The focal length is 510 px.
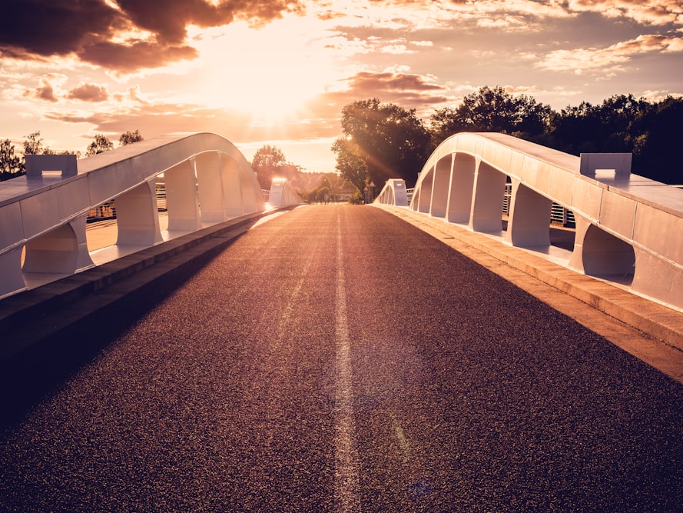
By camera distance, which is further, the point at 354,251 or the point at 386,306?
the point at 354,251

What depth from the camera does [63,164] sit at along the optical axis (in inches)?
376

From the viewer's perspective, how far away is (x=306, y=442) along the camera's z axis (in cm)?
365

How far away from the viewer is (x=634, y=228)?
24.7 ft

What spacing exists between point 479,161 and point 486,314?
373 inches

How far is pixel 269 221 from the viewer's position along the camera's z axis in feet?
80.9

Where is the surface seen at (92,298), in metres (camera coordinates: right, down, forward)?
(-4.03, 0.67, 8.22)

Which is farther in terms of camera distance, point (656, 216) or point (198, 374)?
point (656, 216)

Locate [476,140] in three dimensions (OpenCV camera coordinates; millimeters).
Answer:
(4198, -3603, 15755)

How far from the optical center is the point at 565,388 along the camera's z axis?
4585 millimetres

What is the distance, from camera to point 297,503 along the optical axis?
2981 millimetres

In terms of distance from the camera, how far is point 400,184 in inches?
1740

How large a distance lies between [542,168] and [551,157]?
60 cm

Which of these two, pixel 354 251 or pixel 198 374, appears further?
pixel 354 251

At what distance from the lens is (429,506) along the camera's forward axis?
294 centimetres

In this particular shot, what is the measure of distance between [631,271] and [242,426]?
7755 millimetres

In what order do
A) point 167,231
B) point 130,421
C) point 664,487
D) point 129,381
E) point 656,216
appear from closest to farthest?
1. point 664,487
2. point 130,421
3. point 129,381
4. point 656,216
5. point 167,231

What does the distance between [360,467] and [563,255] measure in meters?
9.44

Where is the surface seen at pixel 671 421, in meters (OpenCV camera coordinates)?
(2.57, 1.28, 3.94)

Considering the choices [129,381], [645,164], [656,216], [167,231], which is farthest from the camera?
[645,164]

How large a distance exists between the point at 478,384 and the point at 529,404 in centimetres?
51

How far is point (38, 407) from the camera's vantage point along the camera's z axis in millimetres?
4275

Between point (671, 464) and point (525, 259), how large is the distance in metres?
7.66
